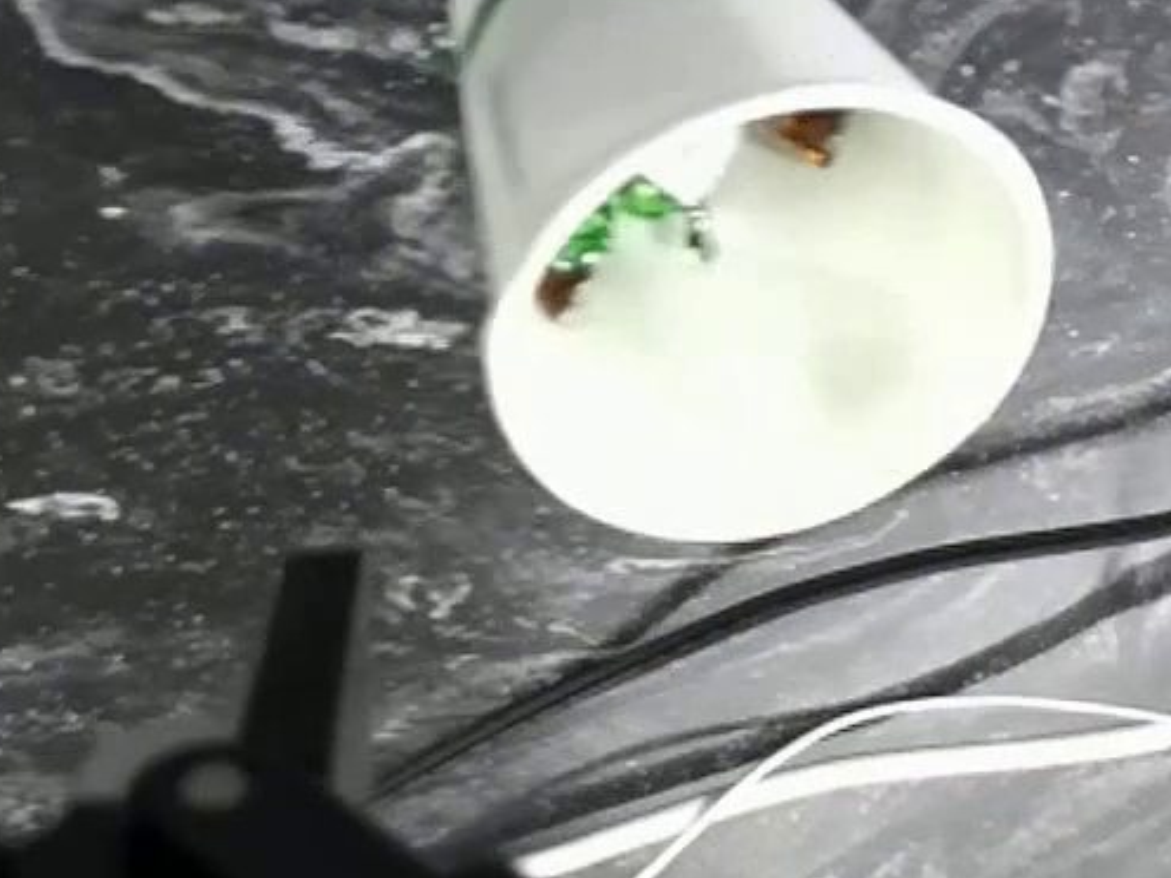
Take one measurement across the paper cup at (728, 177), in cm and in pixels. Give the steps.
Actual size: about 8.3 cm
Edges: (505, 436), (857, 29)
Size in pixels = sqrt((857 - 505)^2 + (436 - 29)^2) = 538 px
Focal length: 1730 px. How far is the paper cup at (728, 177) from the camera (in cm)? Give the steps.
Distance = focal length * actual size / size in pixels = 1730 * 8.3 / 538 = 26.7 cm
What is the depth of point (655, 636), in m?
0.483
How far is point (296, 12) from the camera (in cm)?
33.5
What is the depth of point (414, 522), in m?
0.432
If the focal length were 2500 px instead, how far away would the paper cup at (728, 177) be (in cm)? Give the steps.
Distance = focal length * actual size / size in pixels = 2500 * 8.3 / 538 = 38.6 cm
